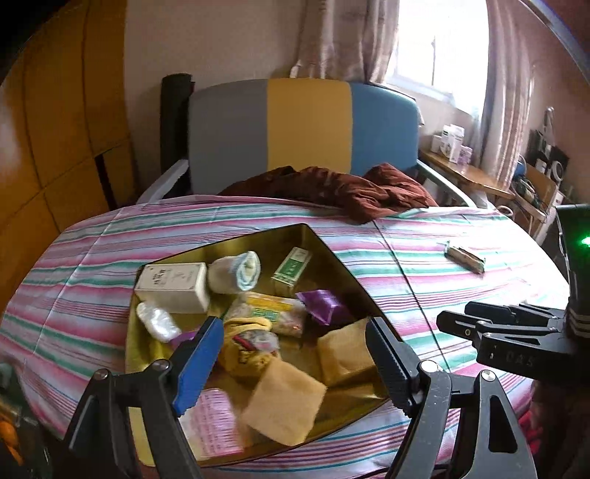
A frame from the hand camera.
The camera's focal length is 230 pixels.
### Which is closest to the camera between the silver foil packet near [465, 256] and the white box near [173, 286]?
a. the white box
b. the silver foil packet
a. the white box

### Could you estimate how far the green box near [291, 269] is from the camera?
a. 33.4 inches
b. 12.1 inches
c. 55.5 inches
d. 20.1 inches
b. 12.1 inches

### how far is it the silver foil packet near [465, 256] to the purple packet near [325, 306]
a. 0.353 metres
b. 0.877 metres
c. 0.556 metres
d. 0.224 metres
a. 0.353 metres

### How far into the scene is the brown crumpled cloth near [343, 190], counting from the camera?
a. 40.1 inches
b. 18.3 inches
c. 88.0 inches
b. 18.3 inches

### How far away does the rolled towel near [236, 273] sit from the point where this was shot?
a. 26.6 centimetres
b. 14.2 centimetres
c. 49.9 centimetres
a. 26.6 centimetres

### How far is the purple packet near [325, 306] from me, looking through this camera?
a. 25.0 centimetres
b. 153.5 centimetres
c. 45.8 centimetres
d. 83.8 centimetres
a. 25.0 centimetres

